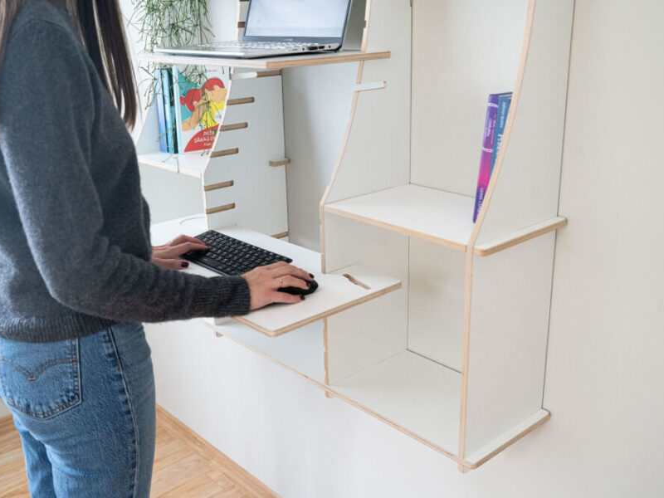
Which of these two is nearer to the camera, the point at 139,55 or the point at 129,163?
the point at 129,163

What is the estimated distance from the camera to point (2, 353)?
1.04 metres

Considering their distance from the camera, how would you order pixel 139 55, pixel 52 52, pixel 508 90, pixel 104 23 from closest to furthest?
1. pixel 52 52
2. pixel 104 23
3. pixel 508 90
4. pixel 139 55

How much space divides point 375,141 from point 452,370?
55cm

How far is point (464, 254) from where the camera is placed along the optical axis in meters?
1.44

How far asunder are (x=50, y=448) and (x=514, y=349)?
0.83 meters

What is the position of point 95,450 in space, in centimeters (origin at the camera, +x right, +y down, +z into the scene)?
(-38, 33, 108)

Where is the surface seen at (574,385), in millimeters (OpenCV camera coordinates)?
(467, 263, 1292)

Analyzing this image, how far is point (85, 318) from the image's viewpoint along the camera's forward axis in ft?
3.31

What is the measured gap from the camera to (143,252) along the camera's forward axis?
1.05 metres

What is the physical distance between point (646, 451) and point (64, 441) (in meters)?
1.00

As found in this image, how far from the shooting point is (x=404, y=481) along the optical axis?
1701 millimetres

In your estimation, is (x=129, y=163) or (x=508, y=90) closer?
(x=129, y=163)

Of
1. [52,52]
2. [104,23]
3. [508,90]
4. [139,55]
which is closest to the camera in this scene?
[52,52]

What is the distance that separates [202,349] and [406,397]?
1.10 meters

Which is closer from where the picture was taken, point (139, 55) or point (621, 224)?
point (621, 224)

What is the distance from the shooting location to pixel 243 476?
2296 mm

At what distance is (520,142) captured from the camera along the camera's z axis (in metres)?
1.12

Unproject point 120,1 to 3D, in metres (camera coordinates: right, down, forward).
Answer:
(-0.73, -0.86, 2.32)

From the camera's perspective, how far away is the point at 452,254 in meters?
1.47

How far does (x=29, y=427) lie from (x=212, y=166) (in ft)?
2.88

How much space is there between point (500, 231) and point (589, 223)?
191mm

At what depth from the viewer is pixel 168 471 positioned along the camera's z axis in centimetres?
234
